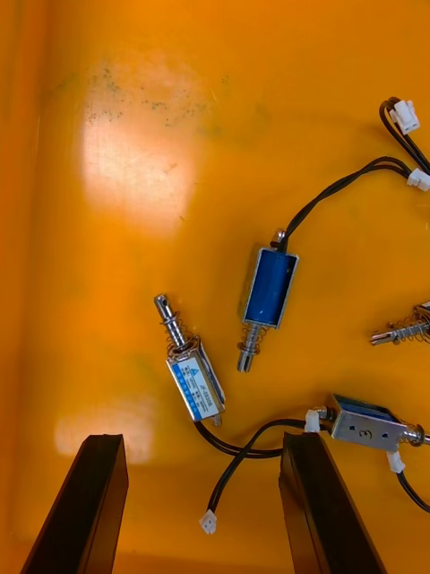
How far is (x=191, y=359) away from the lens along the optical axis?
0.134m

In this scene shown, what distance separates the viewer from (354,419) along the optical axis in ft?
0.474

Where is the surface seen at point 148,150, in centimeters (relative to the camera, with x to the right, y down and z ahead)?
(-2.2, -4.9, 13.5)

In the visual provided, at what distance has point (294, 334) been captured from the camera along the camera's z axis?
0.151m

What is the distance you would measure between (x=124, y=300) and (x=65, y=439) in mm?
71

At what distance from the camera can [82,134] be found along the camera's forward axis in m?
0.133

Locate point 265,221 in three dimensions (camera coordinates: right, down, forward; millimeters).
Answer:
(24, -23, 141)

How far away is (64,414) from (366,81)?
7.30 inches

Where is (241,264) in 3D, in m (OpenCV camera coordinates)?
(0.014, -0.006, 0.144)

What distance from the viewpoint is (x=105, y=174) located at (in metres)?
0.136

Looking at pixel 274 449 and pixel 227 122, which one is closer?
pixel 227 122

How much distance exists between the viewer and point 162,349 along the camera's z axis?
150 mm

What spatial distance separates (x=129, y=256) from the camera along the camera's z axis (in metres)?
0.142

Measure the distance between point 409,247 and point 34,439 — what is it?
0.602 feet

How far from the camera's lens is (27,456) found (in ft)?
0.519

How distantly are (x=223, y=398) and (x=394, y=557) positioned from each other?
127mm

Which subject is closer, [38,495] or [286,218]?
[286,218]

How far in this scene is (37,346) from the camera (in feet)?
0.488

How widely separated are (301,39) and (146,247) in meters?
0.098

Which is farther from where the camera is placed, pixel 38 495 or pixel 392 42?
pixel 38 495

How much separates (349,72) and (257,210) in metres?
0.062
